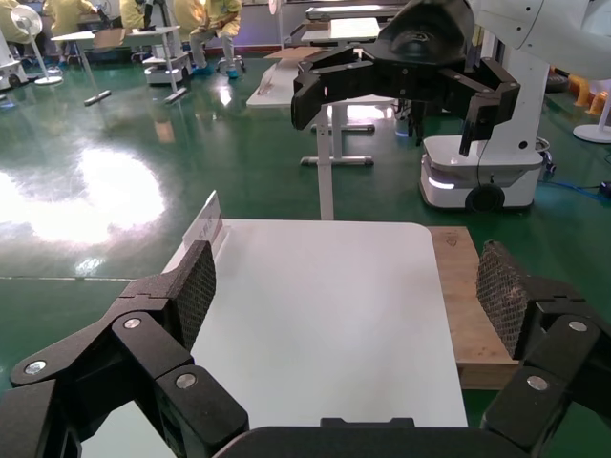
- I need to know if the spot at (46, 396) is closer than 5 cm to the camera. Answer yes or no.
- no
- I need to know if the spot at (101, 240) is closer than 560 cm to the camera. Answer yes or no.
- yes
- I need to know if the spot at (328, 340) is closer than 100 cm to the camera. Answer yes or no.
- yes
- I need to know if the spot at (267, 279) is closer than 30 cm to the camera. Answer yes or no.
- no
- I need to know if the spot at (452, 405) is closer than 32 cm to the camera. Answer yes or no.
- no
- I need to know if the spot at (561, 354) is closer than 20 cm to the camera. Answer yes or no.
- yes
